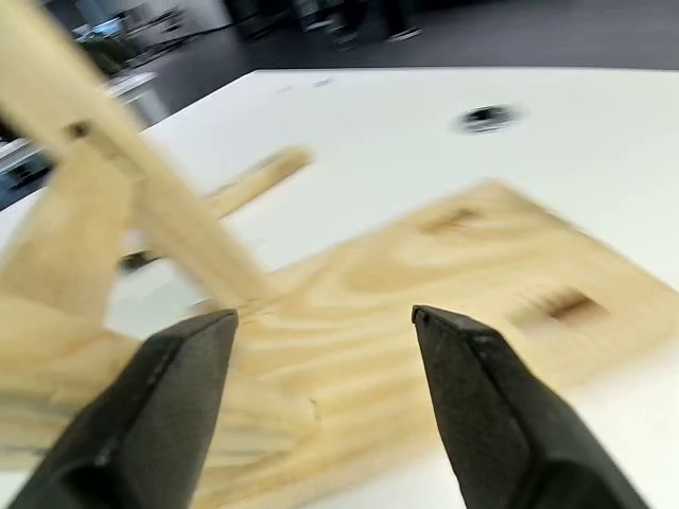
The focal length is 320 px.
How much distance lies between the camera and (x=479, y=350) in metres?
0.067

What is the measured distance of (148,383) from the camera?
0.059m

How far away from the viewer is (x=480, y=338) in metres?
0.070

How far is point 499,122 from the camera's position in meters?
0.315

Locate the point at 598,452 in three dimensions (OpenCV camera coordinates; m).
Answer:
(0.044, 0.029, 0.054)

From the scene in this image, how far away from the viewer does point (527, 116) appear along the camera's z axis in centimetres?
30.7

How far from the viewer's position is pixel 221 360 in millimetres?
89

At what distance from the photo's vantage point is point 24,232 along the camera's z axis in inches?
3.84

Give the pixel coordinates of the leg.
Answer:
[96,180]

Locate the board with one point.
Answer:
(479, 266)

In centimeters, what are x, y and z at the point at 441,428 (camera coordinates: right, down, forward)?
(2.8, 4.0, 8.6)

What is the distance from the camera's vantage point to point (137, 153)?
156 millimetres
